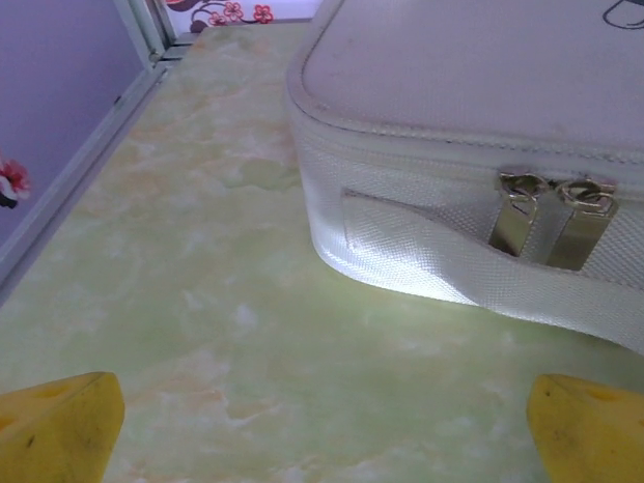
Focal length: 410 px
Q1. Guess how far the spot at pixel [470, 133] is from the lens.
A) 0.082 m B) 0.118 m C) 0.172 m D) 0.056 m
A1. B)

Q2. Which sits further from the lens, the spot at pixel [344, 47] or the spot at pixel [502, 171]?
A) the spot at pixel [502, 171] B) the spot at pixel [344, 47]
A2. B)

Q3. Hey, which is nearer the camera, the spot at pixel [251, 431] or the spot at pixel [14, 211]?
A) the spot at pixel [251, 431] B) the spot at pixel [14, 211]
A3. A)

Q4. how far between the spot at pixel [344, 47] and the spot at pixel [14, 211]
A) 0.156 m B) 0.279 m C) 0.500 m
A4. B)

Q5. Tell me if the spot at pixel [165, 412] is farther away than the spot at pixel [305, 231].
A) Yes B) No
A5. B)

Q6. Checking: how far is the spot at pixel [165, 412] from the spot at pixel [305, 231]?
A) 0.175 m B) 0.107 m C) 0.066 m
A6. B)

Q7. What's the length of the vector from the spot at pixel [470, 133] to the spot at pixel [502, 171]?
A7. 0.014 m

